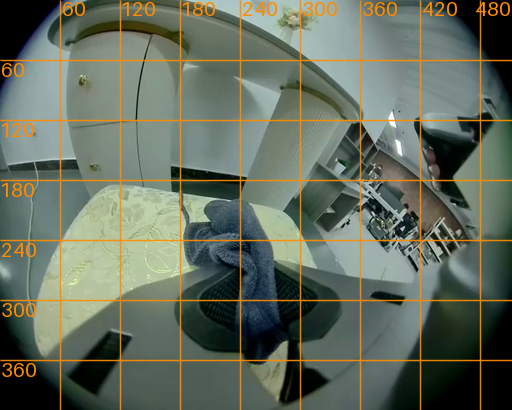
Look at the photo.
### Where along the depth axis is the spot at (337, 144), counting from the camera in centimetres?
89

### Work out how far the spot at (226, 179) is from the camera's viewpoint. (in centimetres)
98

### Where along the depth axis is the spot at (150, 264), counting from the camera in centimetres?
8

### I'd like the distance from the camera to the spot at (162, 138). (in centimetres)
33

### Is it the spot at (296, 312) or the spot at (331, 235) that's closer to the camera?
spot at (296, 312)

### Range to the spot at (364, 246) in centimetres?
169

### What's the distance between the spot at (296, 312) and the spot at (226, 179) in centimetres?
99

